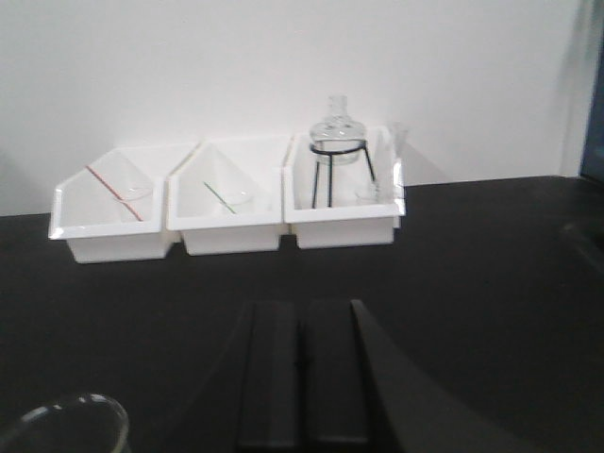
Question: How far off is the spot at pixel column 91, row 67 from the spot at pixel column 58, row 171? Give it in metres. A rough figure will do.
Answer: Approximately 0.20m.

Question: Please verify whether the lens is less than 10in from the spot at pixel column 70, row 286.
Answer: No

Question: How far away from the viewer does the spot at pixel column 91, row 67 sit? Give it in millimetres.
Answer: Approximately 750mm.

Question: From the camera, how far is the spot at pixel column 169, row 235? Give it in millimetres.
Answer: Somewhere near 660mm.

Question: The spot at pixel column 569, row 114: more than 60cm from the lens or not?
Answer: Yes

